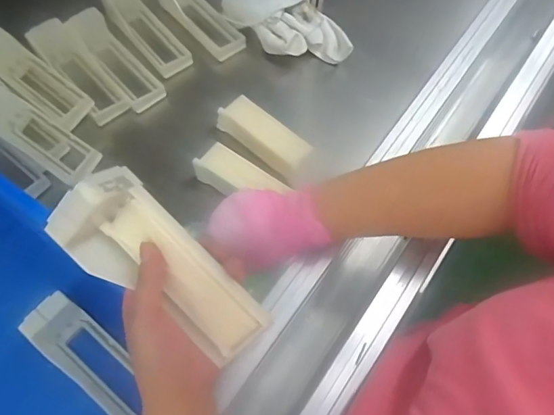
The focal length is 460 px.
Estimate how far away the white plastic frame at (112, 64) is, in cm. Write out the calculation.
Edge pixels: (80, 12), (153, 105)
True size ≈ 16.5 cm
Apparent size = √((153 − 80)² + (105 − 12)²) = 118 px
Distance from the camera = focal length × true size / apparent size = 460 × 16.5 / 118 = 64.3 cm
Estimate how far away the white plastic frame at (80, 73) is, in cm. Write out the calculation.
Edge pixels: (39, 24), (117, 116)
True size ≈ 16.5 cm
Apparent size = √((117 − 39)² + (116 − 24)²) = 121 px
Distance from the camera = focal length × true size / apparent size = 460 × 16.5 / 121 = 62.7 cm
